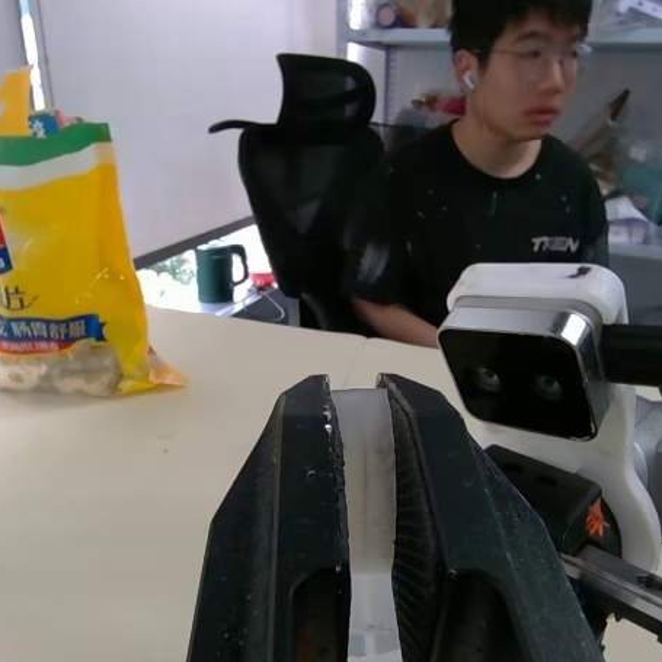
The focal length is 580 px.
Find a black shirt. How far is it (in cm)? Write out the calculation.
Position in the image: (437, 217)
Endpoints: (349, 258), (589, 173)
Span in the image = sqrt((589 - 349)^2 + (258 - 173)^2) = 255 px
Real span ≈ 43.9 cm
Depth = focal length * real span / span in the image = 580 * 43.9 / 255 = 99.9 cm
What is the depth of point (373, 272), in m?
1.046
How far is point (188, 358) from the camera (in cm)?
65.2
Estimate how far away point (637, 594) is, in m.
0.141
